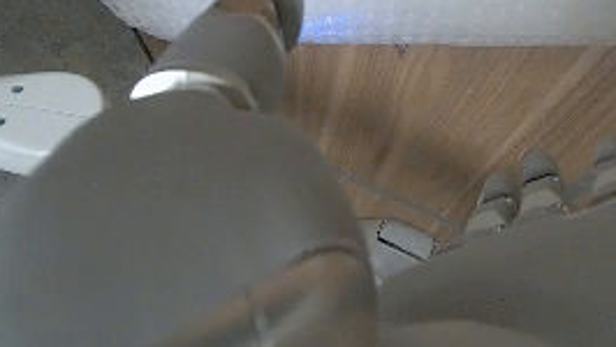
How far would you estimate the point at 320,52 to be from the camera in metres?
0.492

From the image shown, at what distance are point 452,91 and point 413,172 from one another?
0.160 meters

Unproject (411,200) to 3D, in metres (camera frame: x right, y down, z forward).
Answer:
(0.132, 0.031, 0.652)

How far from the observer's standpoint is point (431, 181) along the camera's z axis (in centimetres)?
59.2

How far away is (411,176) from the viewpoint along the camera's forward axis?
1.981 feet

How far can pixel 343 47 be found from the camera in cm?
47.0

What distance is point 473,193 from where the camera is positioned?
0.574 meters

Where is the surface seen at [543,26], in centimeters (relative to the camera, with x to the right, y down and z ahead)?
(10.0, -5.7, 20.0)

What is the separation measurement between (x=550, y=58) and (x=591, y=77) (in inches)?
1.41

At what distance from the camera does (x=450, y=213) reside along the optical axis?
638 millimetres

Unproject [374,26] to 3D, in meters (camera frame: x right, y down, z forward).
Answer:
(0.033, -0.067, 0.252)

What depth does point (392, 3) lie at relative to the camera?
0.758ft

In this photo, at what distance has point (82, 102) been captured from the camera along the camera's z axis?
44.8cm

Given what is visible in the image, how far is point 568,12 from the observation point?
0.187 m
